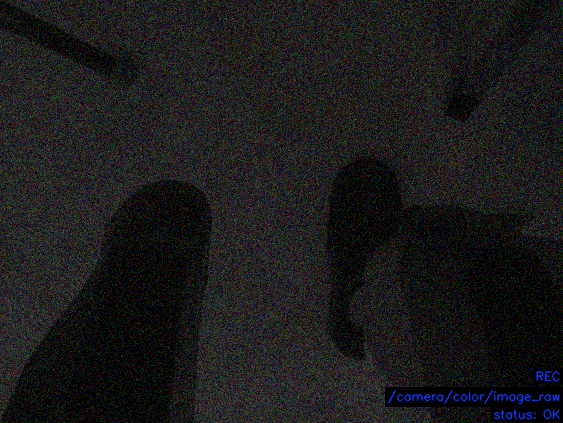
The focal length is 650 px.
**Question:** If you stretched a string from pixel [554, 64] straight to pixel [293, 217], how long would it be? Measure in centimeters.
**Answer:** roughly 29.8 cm

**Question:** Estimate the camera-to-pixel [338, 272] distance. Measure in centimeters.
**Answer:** About 64.1 cm from the camera.

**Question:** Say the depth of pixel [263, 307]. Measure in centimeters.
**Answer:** It's roughly 67.2 cm from the lens.

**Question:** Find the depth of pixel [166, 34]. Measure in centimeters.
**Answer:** I'd estimate 63.2 cm.

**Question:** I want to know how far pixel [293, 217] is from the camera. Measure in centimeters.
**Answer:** Roughly 65.9 cm.

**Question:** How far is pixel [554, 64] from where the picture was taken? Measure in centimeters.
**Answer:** The camera is 64.0 cm from pixel [554, 64].

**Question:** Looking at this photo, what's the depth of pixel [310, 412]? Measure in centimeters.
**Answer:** 68.7 cm, roughly.

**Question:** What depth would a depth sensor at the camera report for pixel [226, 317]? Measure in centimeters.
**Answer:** Depth: 67.4 cm.

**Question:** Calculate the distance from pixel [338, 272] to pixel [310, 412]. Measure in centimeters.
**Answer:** Somewhere around 15.6 cm.

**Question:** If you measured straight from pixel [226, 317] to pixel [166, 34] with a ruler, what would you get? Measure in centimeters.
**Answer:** I get 29.4 cm.

